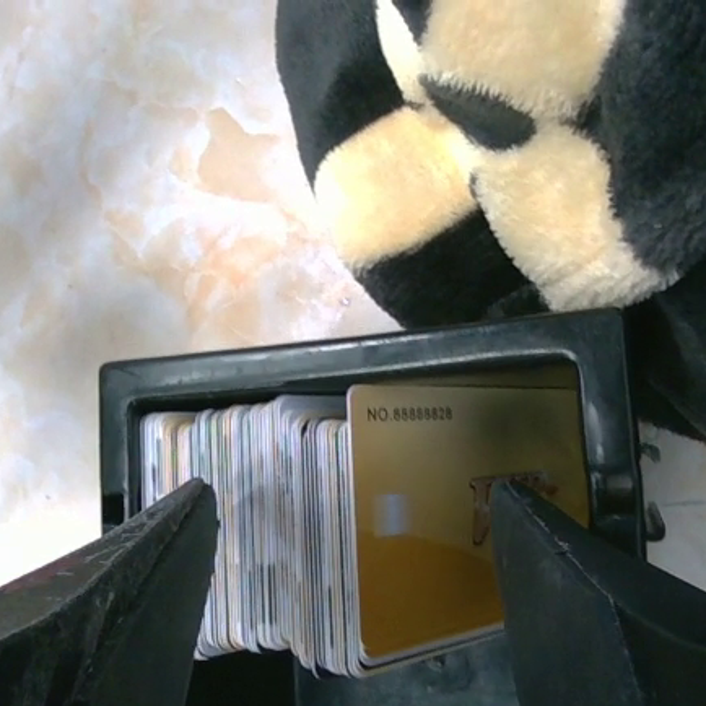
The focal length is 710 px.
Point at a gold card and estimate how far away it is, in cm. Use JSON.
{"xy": [443, 440], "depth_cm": 15.0}
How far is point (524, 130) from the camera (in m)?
0.138
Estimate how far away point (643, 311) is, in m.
0.140
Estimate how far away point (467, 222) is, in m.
0.163
